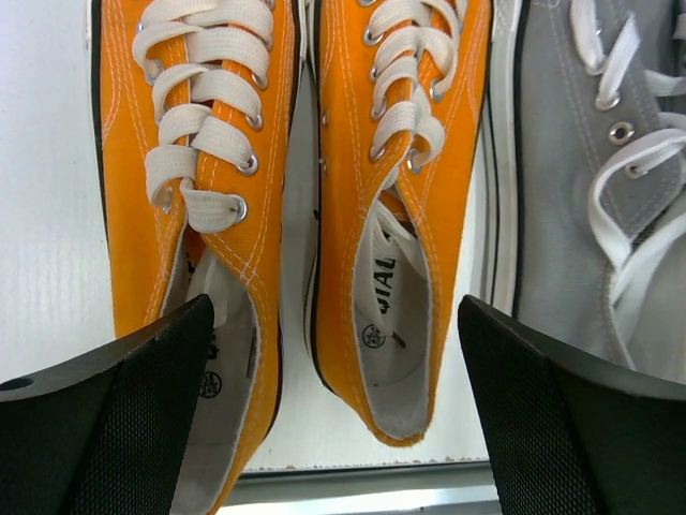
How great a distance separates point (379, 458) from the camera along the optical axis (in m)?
0.218

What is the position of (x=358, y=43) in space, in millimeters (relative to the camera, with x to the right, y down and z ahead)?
(6, -83, 160)

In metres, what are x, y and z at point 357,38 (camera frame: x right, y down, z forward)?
(0.005, -0.085, 0.161)

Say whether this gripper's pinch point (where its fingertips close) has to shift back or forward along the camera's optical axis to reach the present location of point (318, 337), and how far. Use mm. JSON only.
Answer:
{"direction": "forward", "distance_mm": 27}

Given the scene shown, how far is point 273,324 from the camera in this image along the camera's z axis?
15.0 centimetres

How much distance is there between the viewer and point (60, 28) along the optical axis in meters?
0.184

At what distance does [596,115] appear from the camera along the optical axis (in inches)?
6.99

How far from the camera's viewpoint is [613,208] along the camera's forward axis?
0.573 ft

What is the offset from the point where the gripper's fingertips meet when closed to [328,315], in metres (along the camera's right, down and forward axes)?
(-0.003, 0.004, 0.016)

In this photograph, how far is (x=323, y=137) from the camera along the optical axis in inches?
6.74

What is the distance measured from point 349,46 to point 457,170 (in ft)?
0.214

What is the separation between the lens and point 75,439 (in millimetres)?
74

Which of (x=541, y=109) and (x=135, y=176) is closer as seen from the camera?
(x=135, y=176)

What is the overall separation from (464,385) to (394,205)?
11.8 centimetres

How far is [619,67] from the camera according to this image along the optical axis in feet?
0.570

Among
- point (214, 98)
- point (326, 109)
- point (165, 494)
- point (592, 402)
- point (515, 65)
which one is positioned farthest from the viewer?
point (515, 65)

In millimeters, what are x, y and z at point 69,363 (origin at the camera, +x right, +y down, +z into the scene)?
(-60, 23, 91)

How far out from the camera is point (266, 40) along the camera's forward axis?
0.150m

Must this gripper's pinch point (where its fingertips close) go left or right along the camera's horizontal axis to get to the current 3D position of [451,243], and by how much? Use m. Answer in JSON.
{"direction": "right", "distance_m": 0.047}

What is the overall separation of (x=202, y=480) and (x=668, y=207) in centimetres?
20.6

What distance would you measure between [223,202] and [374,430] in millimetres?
93

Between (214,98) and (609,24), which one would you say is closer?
(214,98)

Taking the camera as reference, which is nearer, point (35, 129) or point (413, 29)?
point (413, 29)

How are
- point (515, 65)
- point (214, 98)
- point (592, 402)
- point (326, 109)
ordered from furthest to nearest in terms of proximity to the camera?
1. point (515, 65)
2. point (326, 109)
3. point (214, 98)
4. point (592, 402)

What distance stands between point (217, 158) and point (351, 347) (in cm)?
7.9

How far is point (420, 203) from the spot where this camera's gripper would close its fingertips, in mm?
53

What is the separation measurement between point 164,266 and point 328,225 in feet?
0.203
